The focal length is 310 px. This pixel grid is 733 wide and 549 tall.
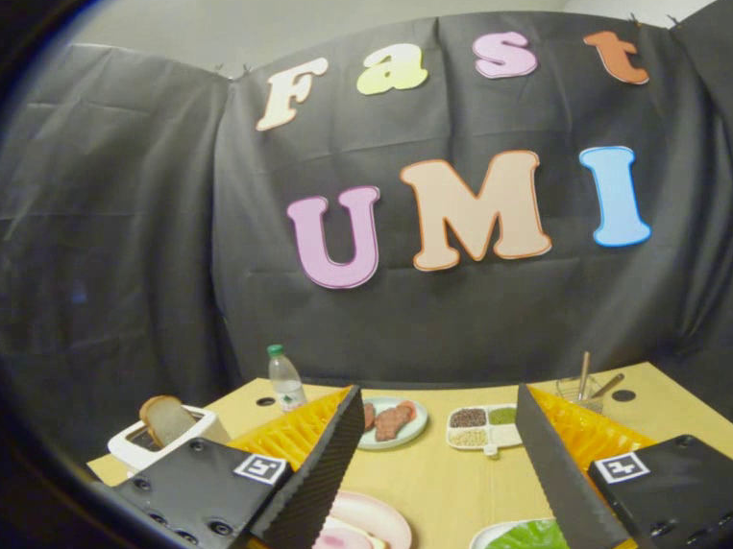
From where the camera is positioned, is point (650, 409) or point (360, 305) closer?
point (650, 409)

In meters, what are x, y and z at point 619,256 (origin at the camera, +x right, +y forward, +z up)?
(0.675, 0.651, 0.053)

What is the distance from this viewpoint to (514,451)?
42.2cm

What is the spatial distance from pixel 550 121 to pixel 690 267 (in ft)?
2.122

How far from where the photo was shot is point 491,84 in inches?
28.42

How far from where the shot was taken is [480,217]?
77.9 centimetres

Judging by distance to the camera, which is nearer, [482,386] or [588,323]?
[588,323]

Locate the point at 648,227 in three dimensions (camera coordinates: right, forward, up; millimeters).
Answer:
(764, 601, 150)

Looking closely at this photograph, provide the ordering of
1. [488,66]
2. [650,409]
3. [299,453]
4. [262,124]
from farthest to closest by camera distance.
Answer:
[262,124] → [488,66] → [650,409] → [299,453]

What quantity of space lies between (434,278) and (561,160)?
1.722 feet

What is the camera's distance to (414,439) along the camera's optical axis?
0.544 metres

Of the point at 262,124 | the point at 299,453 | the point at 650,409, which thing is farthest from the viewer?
the point at 262,124

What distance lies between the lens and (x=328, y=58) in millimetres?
895

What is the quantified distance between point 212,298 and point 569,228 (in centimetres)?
120.3

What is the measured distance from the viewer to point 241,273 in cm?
106.0

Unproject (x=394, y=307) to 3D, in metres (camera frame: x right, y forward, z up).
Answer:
(0.077, 0.893, -0.108)

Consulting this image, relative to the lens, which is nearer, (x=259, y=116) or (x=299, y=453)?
(x=299, y=453)

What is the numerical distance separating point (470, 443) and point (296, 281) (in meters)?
0.731

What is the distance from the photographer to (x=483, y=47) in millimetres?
710

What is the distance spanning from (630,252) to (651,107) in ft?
1.907

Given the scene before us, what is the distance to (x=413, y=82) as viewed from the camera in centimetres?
79.8

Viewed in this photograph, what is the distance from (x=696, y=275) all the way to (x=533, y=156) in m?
0.638

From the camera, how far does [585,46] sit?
57.8cm
